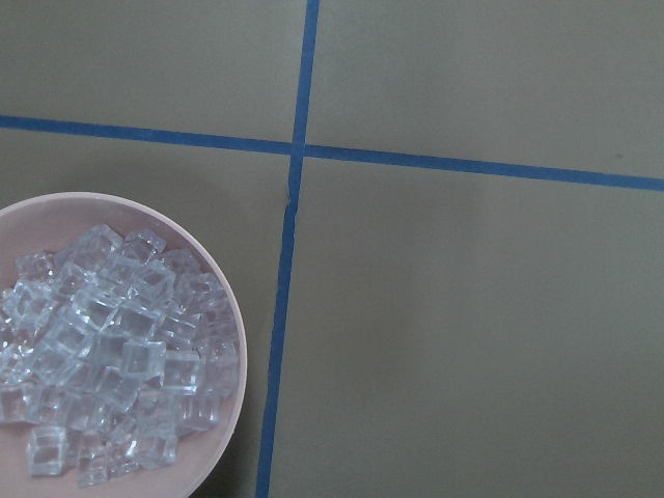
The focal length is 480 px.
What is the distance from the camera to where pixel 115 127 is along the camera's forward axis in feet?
1.26

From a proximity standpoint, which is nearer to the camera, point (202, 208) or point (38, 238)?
point (38, 238)

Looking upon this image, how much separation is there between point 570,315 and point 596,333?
25 mm

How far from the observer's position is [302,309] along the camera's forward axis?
1.240 feet

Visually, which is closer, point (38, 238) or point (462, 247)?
point (38, 238)

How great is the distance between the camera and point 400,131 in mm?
389

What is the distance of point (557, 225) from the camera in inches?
15.19

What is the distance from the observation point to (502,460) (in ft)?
1.22

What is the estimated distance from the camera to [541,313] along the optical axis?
381 mm

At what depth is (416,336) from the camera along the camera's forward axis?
378 millimetres

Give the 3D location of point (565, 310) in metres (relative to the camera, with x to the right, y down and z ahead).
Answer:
(0.185, 0.050, 0.381)

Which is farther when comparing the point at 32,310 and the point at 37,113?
the point at 37,113

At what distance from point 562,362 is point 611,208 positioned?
131 millimetres

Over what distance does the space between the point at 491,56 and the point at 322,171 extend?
169 millimetres

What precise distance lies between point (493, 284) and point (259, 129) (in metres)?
0.23

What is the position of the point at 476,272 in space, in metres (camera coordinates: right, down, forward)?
(0.114, 0.020, 0.382)

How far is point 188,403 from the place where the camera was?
322 mm

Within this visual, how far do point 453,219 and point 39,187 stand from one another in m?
0.33

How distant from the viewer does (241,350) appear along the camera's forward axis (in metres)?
0.28

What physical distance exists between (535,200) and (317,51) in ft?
0.70

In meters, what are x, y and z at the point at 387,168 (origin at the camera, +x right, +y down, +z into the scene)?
(0.044, -0.064, 0.387)
